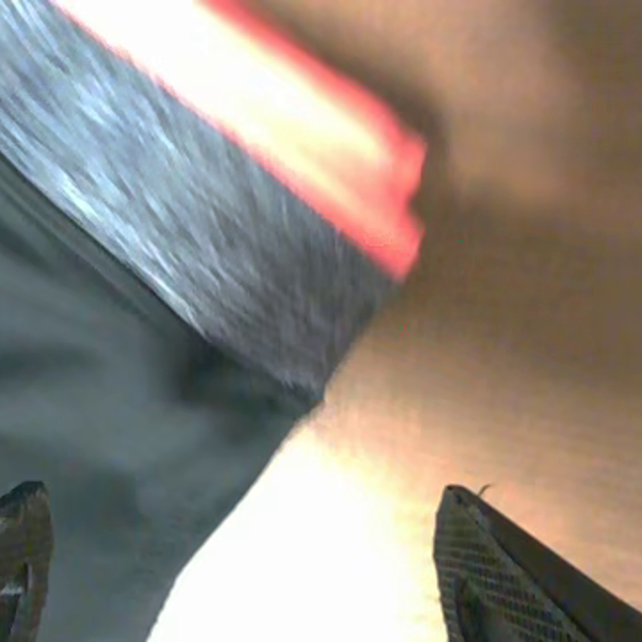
Q: Need the left-right offset of the garment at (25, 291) wrt the fingertips. Measure in cm. Roughly is fine. Digits only. Count right as positive.
A: -7
Q: How far ahead, along the approach direction, is the garment from the gripper fingers? Measure in cm. Roughly is fine. Digits only.
A: 10
